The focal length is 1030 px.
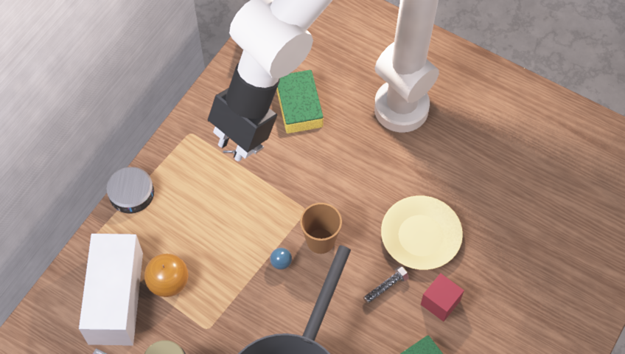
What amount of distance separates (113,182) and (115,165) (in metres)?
0.79

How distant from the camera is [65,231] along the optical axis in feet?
8.60

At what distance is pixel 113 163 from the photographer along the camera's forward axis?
8.805ft

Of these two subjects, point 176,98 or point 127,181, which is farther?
point 176,98

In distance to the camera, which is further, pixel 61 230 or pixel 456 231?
pixel 61 230

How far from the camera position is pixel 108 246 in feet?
5.95

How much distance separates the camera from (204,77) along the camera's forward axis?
2.08m

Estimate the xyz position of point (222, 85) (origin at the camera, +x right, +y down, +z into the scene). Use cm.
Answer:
(-18.0, -18.2, 206.8)

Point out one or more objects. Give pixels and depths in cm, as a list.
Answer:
- bolt (387,284): 184.8 cm
- box (111,290): 177.4 cm

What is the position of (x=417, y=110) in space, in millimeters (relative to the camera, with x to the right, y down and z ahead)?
(203, -129, 2000)

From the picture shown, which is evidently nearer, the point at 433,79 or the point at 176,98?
the point at 433,79

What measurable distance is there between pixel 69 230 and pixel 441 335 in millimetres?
1188

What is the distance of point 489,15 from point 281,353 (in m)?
1.84

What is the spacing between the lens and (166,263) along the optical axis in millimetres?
1811

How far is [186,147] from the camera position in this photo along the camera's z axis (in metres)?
2.00

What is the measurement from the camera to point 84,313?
1.75m

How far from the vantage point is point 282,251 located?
1.86 meters

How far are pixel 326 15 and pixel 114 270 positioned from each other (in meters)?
0.71
